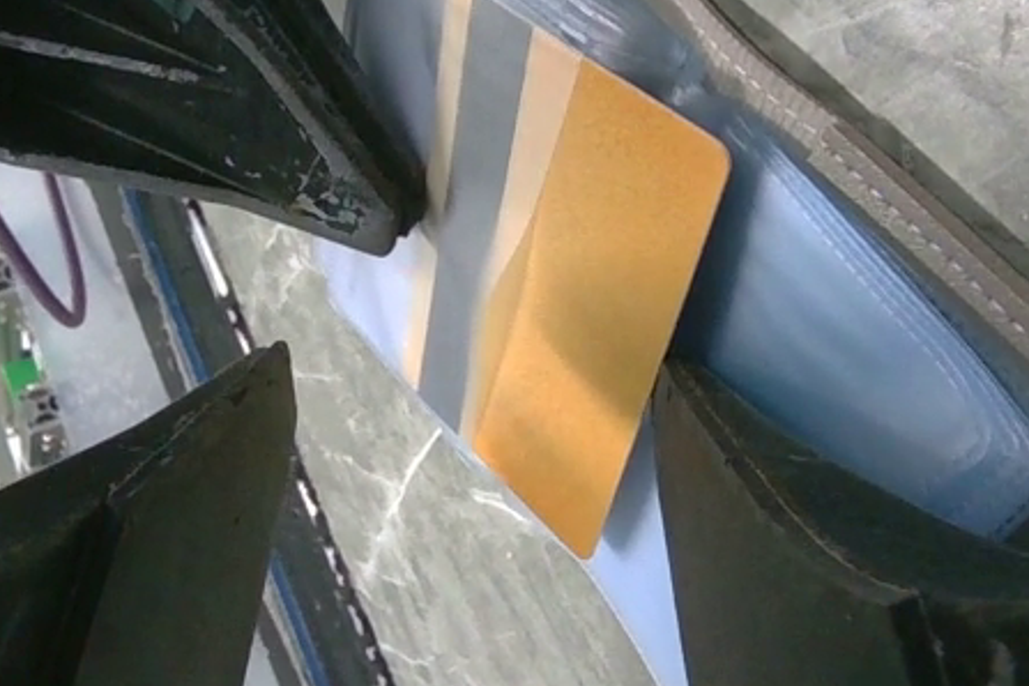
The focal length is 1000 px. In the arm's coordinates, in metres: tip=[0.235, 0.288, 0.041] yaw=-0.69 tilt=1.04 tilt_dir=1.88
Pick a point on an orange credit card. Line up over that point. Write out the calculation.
Orange credit card: at (606, 286)
Going straight down, the gripper lands at: (553, 344)
Error right in the image ≈ 0.011 m
Error up in the image ≈ 0.015 m
Image right, in the arm's axes = (cos(yaw), sin(yaw)) = (cos(-0.69), sin(-0.69)) = (0.771, -0.637)
Image up, in the arm's axes = (-sin(yaw), cos(yaw)) = (0.637, 0.771)
Move = error right × image right + error up × image up = 0.011 × (0.771, -0.637) + 0.015 × (0.637, 0.771) = (0.018, 0.005) m
New position = tip + move = (0.235, 0.288) + (0.018, 0.005) = (0.253, 0.293) m
Distance to move = √(0.018² + 0.005²) = 0.019 m
Lined up to begin with (within 0.02 m)? 0.019 < 0.02, so yes
